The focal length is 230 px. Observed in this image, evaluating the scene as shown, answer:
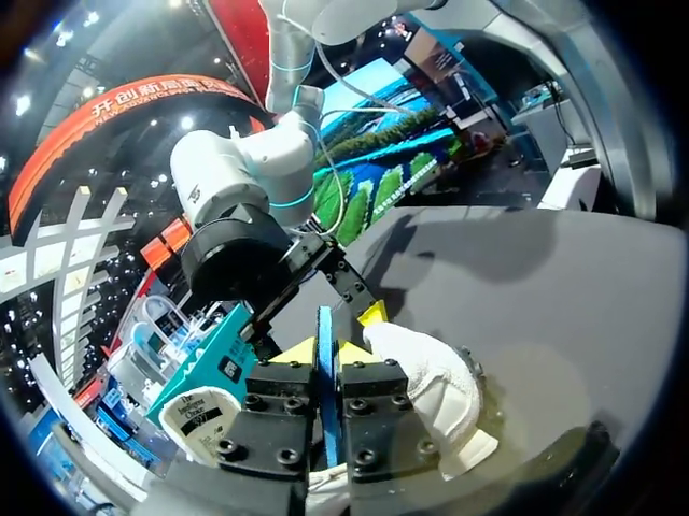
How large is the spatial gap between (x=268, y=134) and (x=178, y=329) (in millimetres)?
6086

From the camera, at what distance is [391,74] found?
68.85 inches

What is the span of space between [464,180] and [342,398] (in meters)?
3.165

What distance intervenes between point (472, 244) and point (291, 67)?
484 millimetres

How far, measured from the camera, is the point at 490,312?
0.629ft

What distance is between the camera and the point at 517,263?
0.665 feet

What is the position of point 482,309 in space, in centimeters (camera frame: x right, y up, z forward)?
(15.6, -5.5, 20.3)

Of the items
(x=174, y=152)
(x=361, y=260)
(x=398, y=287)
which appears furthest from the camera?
(x=361, y=260)

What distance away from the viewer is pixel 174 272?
17.843ft

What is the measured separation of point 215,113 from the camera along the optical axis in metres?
3.897

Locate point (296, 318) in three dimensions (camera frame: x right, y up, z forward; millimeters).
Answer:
(-116, -179, 641)

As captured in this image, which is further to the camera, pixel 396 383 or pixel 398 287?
pixel 398 287

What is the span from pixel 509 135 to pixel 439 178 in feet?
4.561

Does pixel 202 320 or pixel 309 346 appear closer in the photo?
pixel 309 346

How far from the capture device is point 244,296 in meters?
0.189

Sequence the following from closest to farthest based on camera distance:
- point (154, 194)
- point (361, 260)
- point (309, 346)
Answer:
1. point (309, 346)
2. point (361, 260)
3. point (154, 194)

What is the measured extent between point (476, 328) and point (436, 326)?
5.5cm

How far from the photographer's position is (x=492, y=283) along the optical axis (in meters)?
0.217

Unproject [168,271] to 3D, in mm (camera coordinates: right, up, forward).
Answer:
(-4902, -414, 5333)

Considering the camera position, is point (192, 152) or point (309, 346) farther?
point (192, 152)

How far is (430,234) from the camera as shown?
0.444 metres

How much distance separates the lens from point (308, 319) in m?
0.566

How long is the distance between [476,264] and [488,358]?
14.5cm
